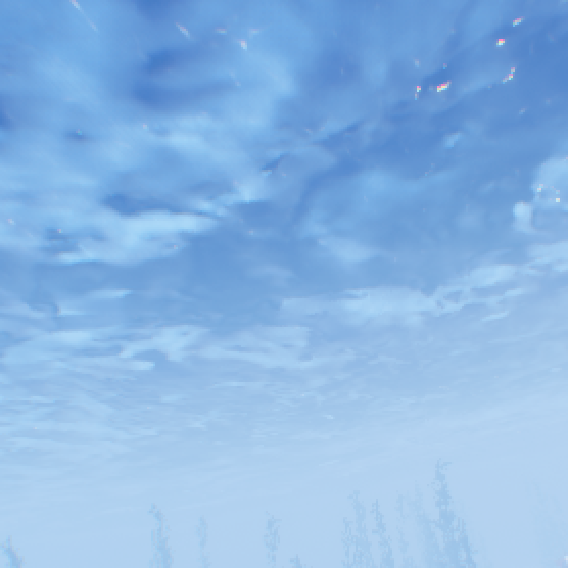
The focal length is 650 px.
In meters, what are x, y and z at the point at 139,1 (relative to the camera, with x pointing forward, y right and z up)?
(10.22, -1.85, 3.71)

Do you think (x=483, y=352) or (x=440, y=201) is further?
(x=483, y=352)

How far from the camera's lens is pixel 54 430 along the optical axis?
32.1 meters

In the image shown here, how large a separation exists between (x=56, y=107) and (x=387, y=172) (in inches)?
258

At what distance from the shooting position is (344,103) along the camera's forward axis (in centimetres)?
1256

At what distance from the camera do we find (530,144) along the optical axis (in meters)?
14.3

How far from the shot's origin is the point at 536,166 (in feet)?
49.9

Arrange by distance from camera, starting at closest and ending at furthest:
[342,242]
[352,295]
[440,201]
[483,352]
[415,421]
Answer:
[440,201]
[342,242]
[352,295]
[483,352]
[415,421]

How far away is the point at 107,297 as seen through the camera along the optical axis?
62.2 feet

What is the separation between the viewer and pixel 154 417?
32555 mm

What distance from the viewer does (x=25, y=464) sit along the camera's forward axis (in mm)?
38807

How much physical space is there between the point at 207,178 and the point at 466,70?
5463 millimetres

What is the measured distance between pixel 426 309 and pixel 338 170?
32.9 feet

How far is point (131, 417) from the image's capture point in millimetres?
31936

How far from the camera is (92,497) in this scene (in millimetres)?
56117

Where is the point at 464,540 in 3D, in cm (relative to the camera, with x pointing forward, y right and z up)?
(2760, 830, -1172)

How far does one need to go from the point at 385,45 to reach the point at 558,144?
211 inches

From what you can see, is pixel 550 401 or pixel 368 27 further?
pixel 550 401

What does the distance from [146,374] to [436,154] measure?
618 inches

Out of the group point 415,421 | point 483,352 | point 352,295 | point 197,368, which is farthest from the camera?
point 415,421

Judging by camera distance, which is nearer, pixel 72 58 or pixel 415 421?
pixel 72 58

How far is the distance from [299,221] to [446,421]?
113 ft

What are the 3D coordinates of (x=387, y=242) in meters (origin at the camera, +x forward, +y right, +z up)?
(17.85, 2.85, 1.01)
